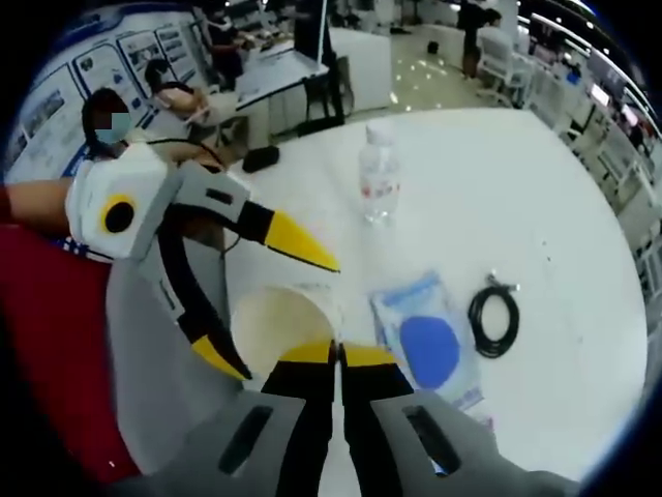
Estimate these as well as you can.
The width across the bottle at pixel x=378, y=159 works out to 2.0 inches.
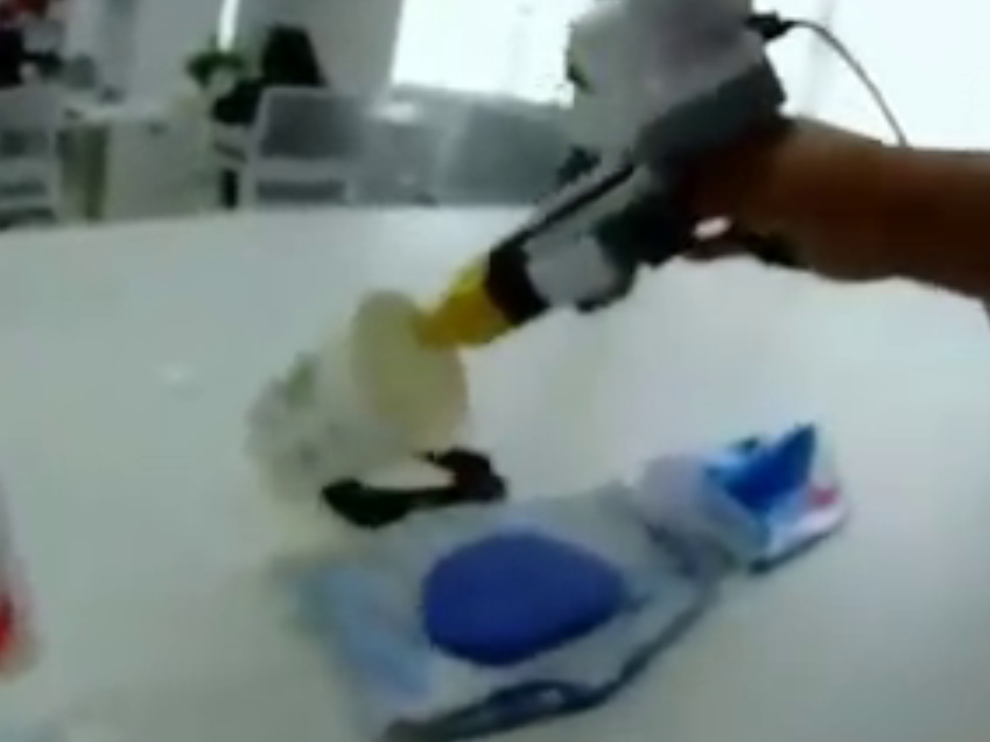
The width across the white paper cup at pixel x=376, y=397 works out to 2.3 inches.
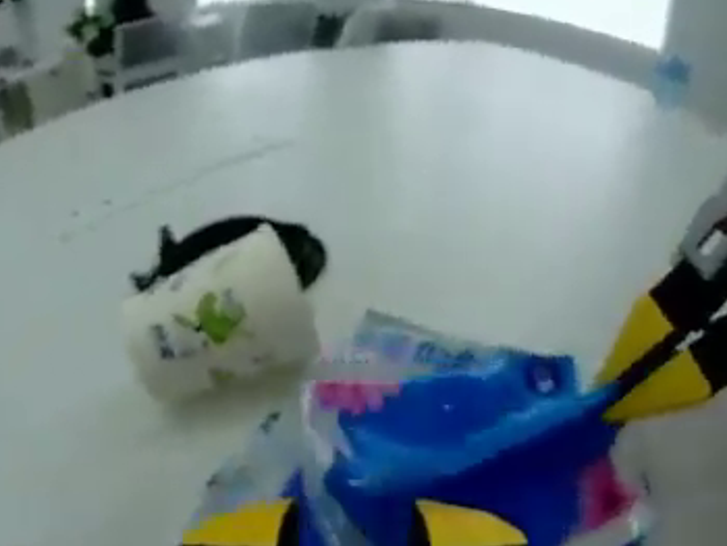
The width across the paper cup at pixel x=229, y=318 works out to 2.2 inches.
